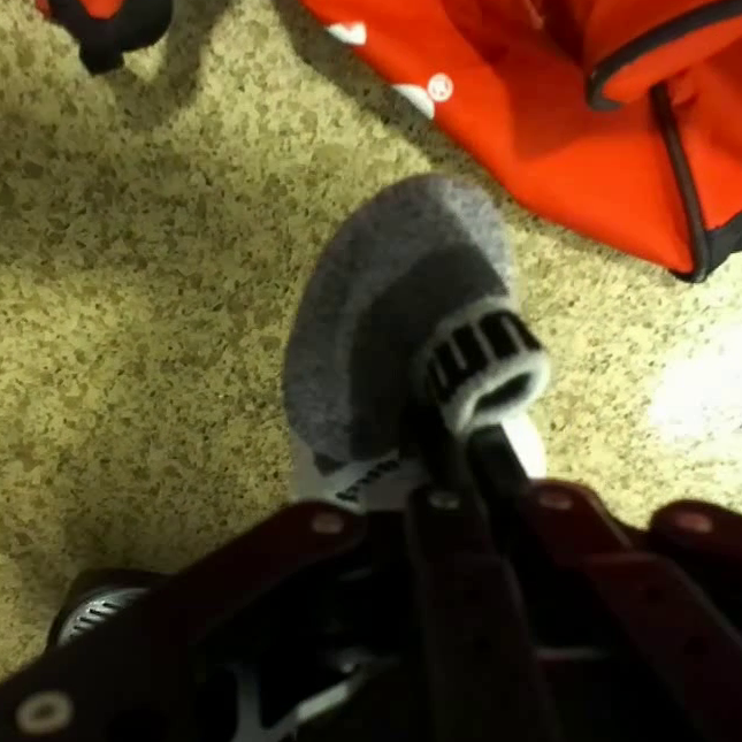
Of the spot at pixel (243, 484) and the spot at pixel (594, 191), the spot at pixel (243, 484) is lower.
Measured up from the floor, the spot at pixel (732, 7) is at 169 millimeters.
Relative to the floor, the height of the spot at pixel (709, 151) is 33 millimeters.
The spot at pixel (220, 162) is 0 millimeters above the floor.
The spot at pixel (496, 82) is 50 millimeters above the floor.
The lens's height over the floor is 372 millimeters.
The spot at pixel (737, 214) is 34 millimeters above the floor.
